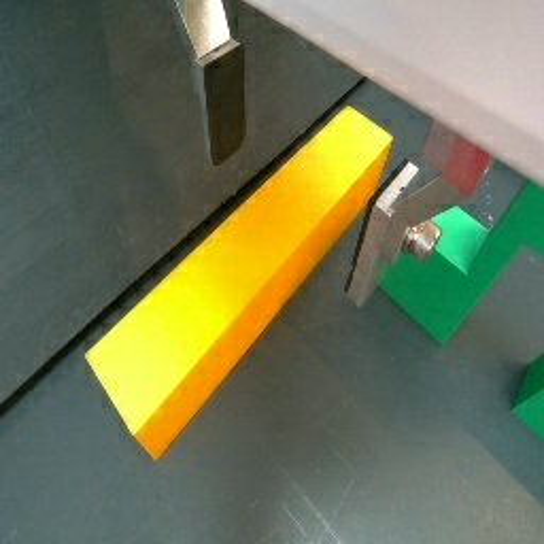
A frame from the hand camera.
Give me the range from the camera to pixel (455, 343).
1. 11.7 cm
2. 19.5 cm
2.
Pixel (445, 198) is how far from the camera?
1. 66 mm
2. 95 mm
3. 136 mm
2.
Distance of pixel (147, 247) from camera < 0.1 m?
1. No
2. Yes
1.
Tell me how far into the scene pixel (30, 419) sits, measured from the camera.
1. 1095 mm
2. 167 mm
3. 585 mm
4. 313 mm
2.
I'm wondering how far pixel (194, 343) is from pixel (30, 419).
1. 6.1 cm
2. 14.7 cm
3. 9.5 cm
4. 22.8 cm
3.
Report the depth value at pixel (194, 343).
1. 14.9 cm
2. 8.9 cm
1.
